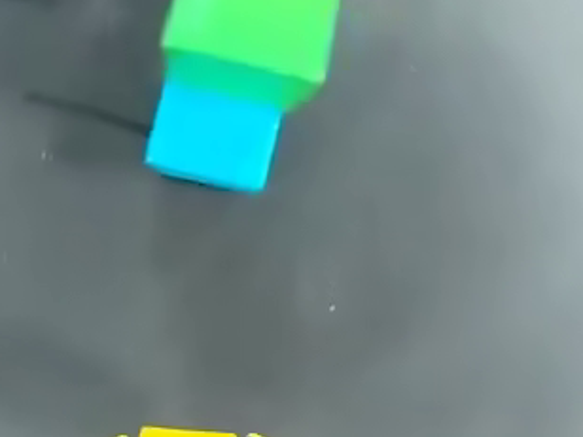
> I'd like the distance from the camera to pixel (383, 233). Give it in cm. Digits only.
14.4
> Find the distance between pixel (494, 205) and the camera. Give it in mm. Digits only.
156
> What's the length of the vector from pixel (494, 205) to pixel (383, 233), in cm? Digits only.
5.8
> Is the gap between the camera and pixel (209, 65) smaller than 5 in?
Yep.
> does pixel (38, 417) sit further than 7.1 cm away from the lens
Yep.
